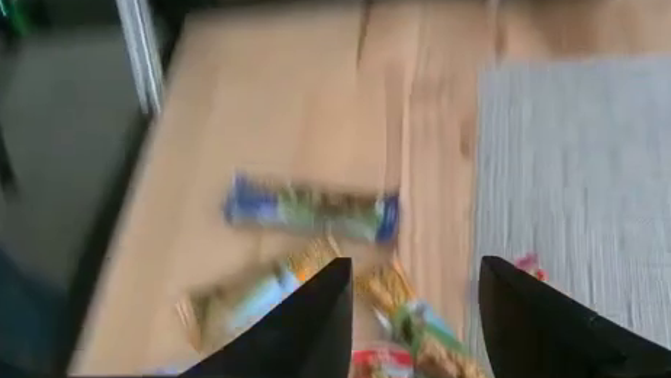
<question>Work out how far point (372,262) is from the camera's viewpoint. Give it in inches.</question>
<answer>Its depth is about 12.6 in.</answer>
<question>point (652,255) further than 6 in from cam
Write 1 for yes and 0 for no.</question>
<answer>1</answer>
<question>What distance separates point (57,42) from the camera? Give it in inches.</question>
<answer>Its depth is about 20.8 in.</answer>
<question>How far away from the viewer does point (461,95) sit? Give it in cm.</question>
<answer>Roughly 36.7 cm from the viewpoint.</answer>
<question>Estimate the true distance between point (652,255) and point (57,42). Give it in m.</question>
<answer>Roughly 0.591 m in a straight line.</answer>
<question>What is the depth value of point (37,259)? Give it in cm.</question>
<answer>Roughly 39.0 cm.</answer>
